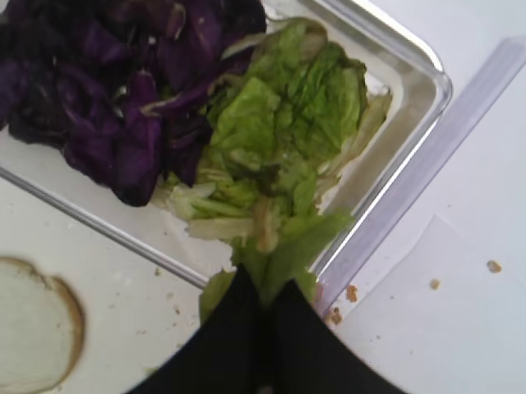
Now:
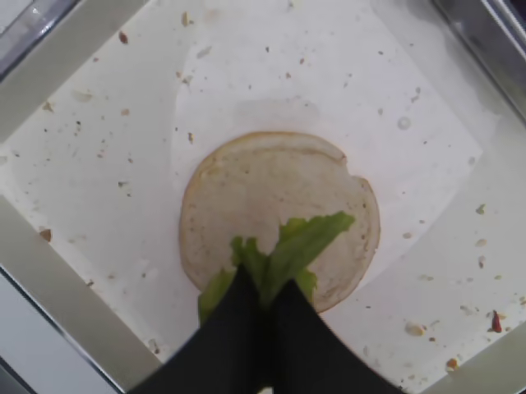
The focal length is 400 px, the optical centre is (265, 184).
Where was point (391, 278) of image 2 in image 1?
[114, 343]
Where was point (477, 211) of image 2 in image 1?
[155, 275]
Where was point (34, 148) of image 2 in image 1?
out of view
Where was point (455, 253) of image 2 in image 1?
[153, 311]
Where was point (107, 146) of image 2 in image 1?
out of view
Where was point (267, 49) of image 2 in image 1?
out of view
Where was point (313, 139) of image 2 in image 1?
out of view
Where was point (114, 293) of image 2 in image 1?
out of view
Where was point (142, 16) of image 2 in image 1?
out of view
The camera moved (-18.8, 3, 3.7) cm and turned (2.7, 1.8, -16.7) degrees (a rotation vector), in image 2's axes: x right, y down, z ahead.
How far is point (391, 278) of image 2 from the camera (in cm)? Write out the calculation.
Match in image 1: (114, 343)
Lens distortion: small
Without the rotation = (114, 343) rotated by (-2.7, -1.8, 16.7) degrees = (53, 313)
Disparity in x = 53 - 391 = -338 px
Pixels from centre = 53 - 265 = -212 px
Depth = (focal length × move right - pixels from centre × move ahead) / disparity = (400 × (-18.8) - (-212) × 3.7) / (-338) = (-7520 - (-784.4)) / (-338) = -6735.6 / (-338) = 19.9 cm
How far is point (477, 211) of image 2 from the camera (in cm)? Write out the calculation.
Match in image 1: (155, 275)
Lens distortion: small
Without the rotation = (155, 275) rotated by (-2.7, -1.8, 16.7) degrees = (116, 258)
Disparity in x = 116 - 477 = -361 px
Pixels from centre = 116 - 265 = -149 px
Depth = (focal length × move right - pixels from centre × move ahead) / disparity = (400 × (-18.8) - (-149) × 3.7) / (-361) = (-7520 - (-551.3)) / (-361) = -6968.7 / (-361) = 19.3 cm
